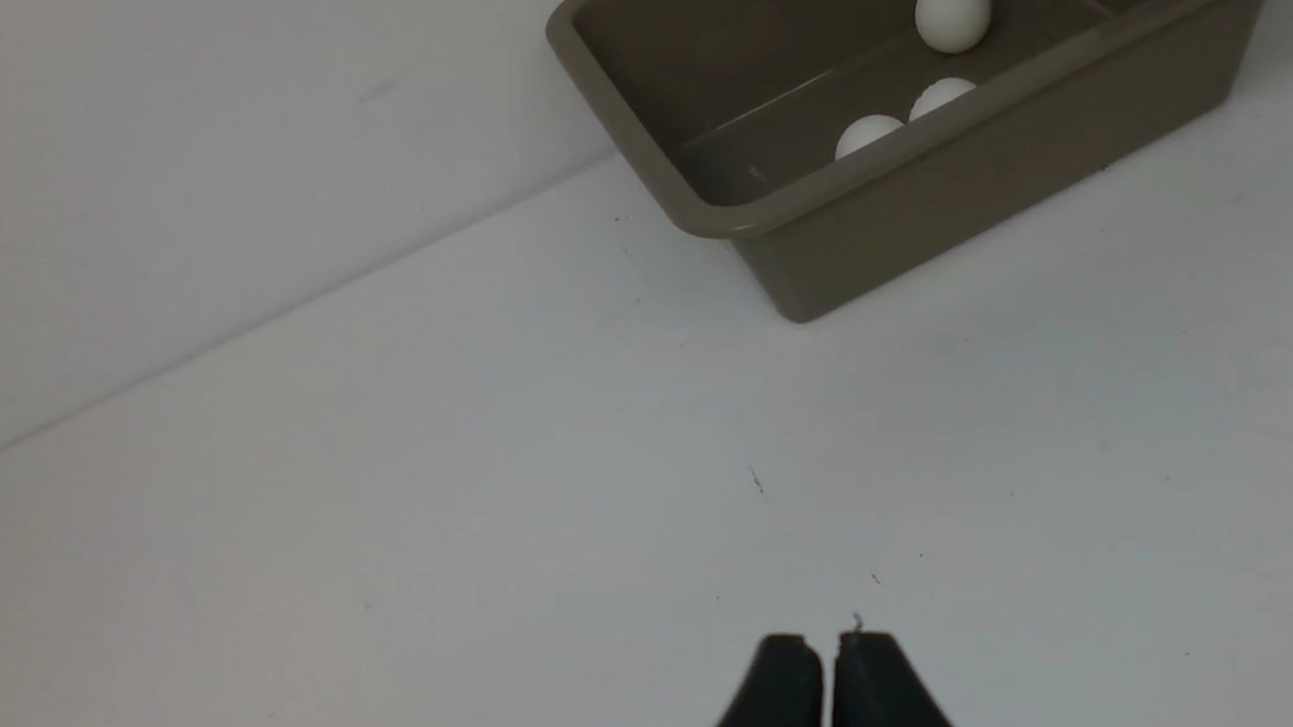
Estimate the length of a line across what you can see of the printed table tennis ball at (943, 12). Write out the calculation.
Physical size ≈ 3.9 cm
Opposite edges: (915, 12), (990, 12)
Apparent size = 990 − 915 = 75 px
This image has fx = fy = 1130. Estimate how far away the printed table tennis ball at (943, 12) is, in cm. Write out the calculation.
Distance = focal length × physical size / apparent size = 1130 × 3.9 / 75 = 58.8 cm
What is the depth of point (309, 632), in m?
0.461
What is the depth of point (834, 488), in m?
0.447
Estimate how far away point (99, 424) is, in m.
0.578
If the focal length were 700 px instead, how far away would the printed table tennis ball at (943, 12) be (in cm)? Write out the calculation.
Distance = focal length × physical size / apparent size = 700 × 3.9 / 75 = 36.4 cm
